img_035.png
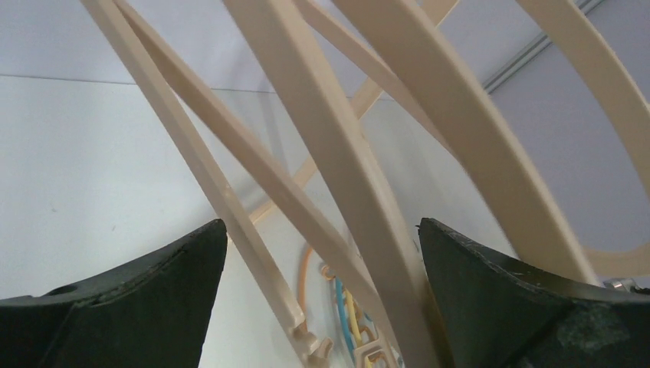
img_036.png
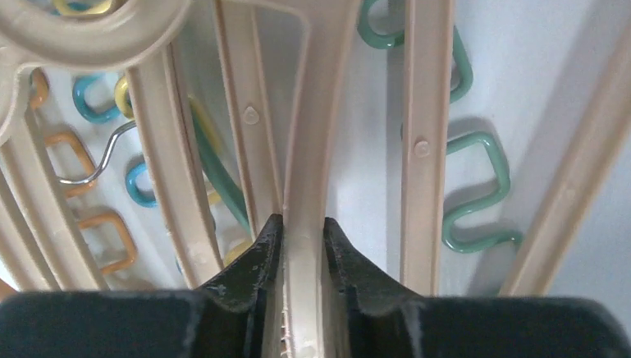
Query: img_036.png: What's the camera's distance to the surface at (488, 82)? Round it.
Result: 0.14 meters
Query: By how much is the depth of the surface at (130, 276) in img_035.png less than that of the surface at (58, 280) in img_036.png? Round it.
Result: 0.07 meters
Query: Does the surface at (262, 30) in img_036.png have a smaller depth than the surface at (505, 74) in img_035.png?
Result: yep
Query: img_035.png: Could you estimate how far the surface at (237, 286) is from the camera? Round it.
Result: 0.48 meters
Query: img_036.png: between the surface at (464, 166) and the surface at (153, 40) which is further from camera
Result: the surface at (464, 166)
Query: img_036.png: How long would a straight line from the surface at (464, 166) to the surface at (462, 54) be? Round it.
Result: 0.04 meters
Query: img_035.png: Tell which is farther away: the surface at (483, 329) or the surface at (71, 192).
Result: the surface at (71, 192)
